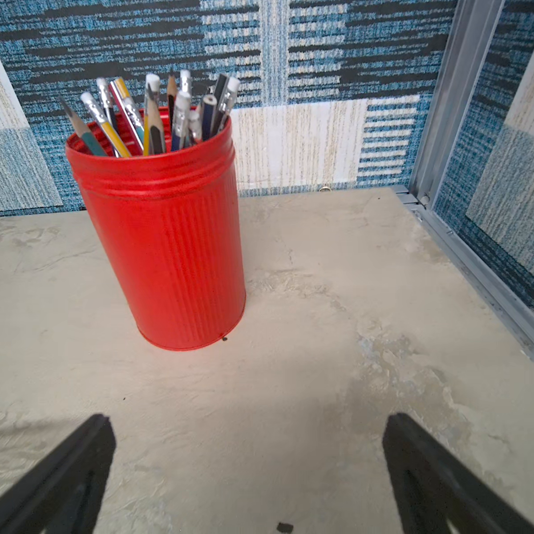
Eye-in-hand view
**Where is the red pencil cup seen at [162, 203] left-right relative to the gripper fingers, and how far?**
Looks like 5.4cm left.

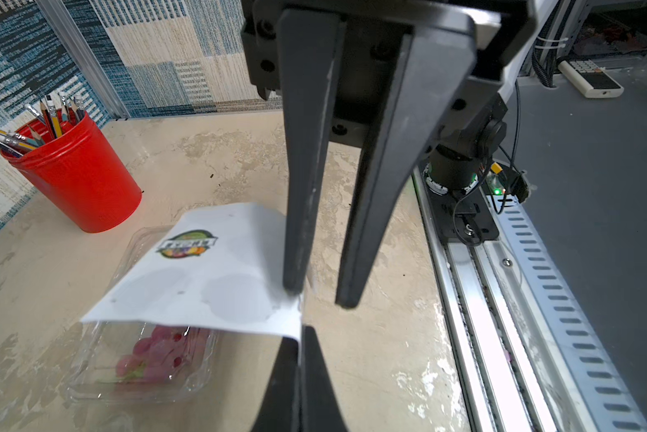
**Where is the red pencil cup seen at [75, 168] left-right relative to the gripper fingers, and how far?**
Looks like 31.3cm left.

